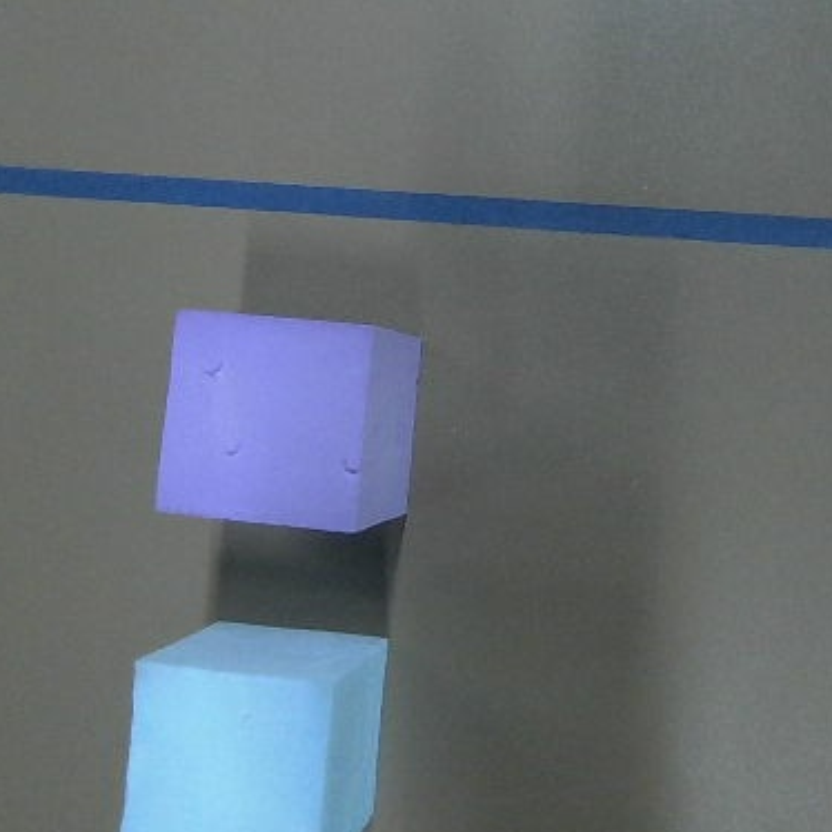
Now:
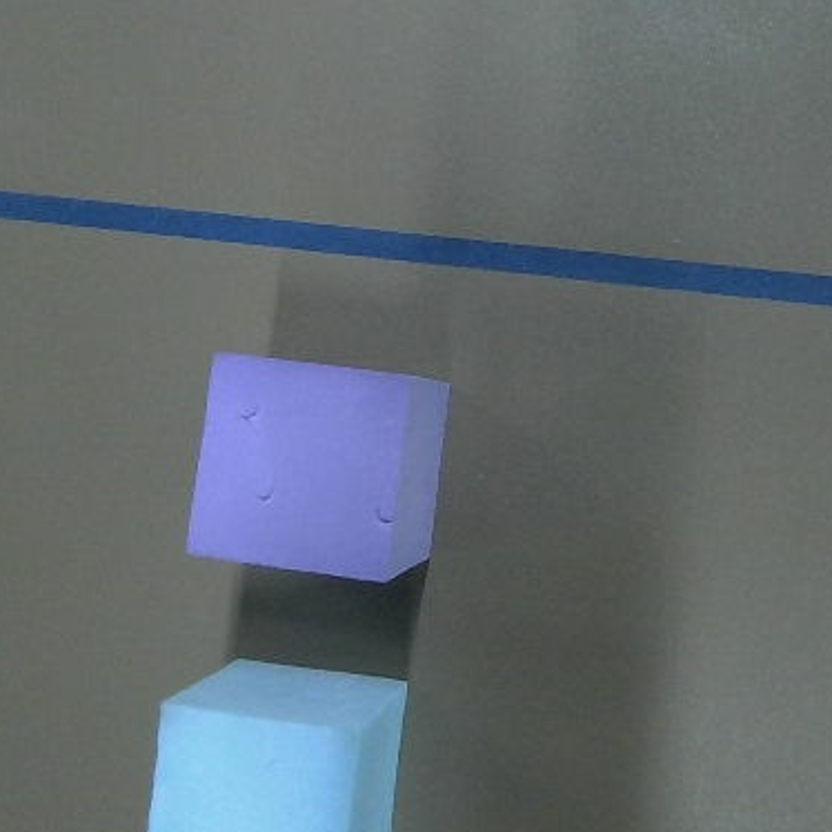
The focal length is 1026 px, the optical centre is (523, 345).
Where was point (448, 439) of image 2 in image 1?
[422, 395]
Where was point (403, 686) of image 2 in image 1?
[383, 643]
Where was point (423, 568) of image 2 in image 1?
[400, 523]
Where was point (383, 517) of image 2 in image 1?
[350, 467]
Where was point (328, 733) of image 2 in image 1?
[303, 685]
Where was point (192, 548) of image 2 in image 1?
[160, 505]
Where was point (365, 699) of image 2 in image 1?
[343, 654]
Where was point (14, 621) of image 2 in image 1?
out of view
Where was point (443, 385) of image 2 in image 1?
[414, 339]
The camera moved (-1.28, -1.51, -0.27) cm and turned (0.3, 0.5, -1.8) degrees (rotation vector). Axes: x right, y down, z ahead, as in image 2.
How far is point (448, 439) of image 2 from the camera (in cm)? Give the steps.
Same point in image 1: (422, 395)
Lens distortion: small
Corrected for the turn = (422, 395) rotated by (-0.3, -0.5, 1.8) degrees = (411, 397)
Shift in y = 397 − 439 = -42 px
Pixels from centre = 397 − 345 = 52 px
Depth = (focal length × move down − pixels from centre × move ahead) ÷ shift = (1026 × (-1.51) − 52 × (-0.27)) ÷ (-42) = (-1549.26 − (-14.04)) ÷ (-42) = -1535.22 ÷ (-42) = 36.6 cm
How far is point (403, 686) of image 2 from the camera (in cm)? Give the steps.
Same point in image 1: (383, 643)
Lens distortion: small
Corrected for the turn = (383, 643) rotated by (-0.3, -0.5, 1.8) degrees = (364, 645)
Shift in y = 645 − 686 = -41 px
Pixels from centre = 645 − 345 = 300 px
Depth = (focal length × move down − pixels from centre × move ahead) ÷ shift = (1026 × (-1.51) − 300 × (-0.27)) ÷ (-41) = (-1549.26 − (-81)) ÷ (-41) = -1468.26 ÷ (-41) = 35.8 cm
